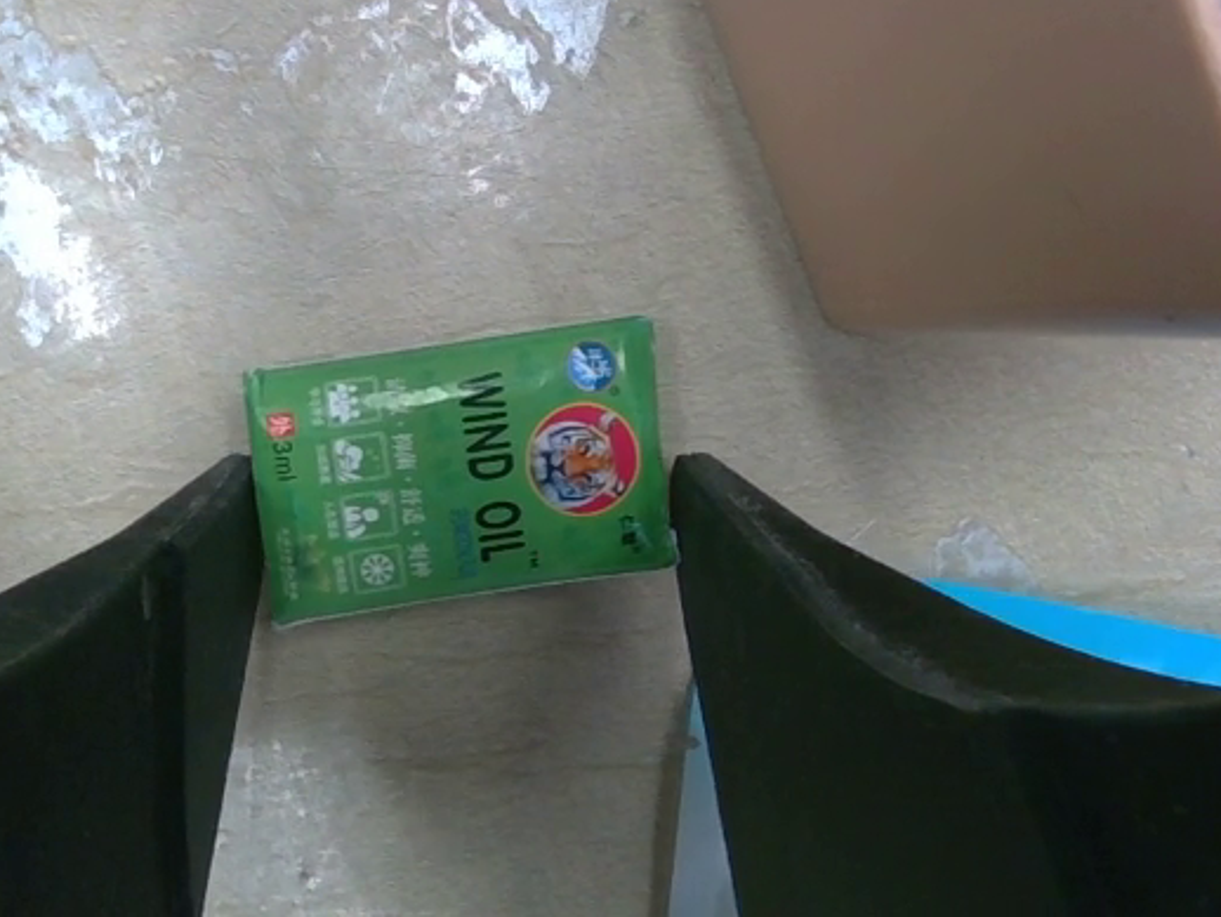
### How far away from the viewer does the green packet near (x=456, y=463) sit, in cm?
around 13.6 cm

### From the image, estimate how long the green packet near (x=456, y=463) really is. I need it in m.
around 0.054 m

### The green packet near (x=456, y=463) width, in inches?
around 1.3 in

